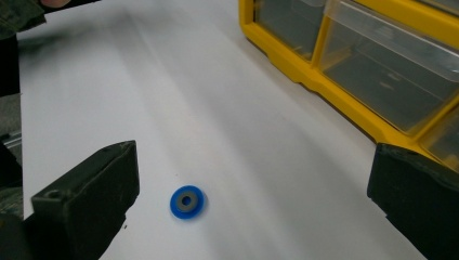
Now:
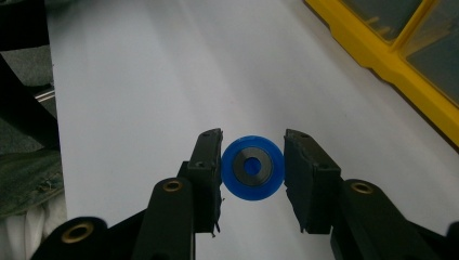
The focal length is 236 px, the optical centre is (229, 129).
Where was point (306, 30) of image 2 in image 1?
[251, 59]
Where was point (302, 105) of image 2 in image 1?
[249, 113]
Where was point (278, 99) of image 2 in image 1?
[229, 109]
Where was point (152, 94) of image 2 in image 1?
[118, 112]
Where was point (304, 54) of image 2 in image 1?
[249, 76]
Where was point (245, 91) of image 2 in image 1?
[201, 105]
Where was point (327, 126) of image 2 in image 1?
[270, 127]
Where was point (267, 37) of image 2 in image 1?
[219, 65]
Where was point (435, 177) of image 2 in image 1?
[356, 158]
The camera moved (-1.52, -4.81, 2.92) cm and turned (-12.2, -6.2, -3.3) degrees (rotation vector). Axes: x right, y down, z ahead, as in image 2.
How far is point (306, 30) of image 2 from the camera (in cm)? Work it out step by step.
In image 1: (251, 59)
Lens distortion: small
Without the rotation = (251, 59) rotated by (12.2, 6.2, 3.3) degrees = (287, 0)
Parallax in y = 0 - 30 = -30 px
Pixels from centre = 0 - 129 = -129 px
Depth = (focal length * move down - pixels from centre * move ahead) / parallax = (236 * (-4.81) - (-129) * 2.92) / (-30) = (-1135.16 - (-376.68)) / (-30) = -758.48 / (-30) = 25.3 cm
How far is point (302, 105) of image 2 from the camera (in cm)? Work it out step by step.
In image 1: (249, 113)
Lens distortion: small
Without the rotation = (249, 113) rotated by (12.2, 6.2, 3.3) degrees = (279, 62)
Parallax in y = 62 - 105 = -43 px
Pixels from centre = 62 - 129 = -67 px
Depth = (focal length * move down - pixels from centre * move ahead) / parallax = (236 * (-4.81) - (-67) * 2.92) / (-43) = (-1135.16 - (-195.64)) / (-43) = -939.52 / (-43) = 21.8 cm
